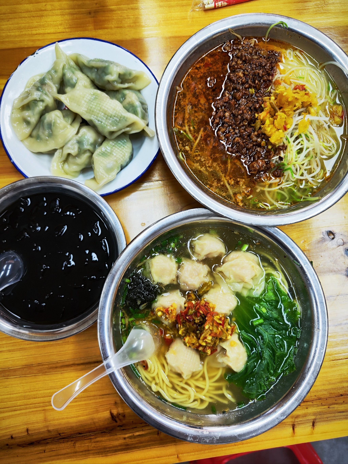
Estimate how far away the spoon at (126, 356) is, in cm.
32.4
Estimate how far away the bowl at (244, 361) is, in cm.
36.5
